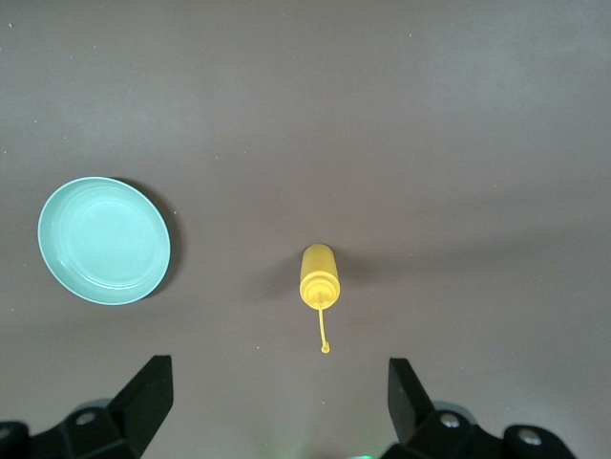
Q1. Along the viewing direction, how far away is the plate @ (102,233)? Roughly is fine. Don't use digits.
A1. fifty-seven centimetres

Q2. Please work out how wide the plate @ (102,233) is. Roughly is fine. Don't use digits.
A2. twenty centimetres

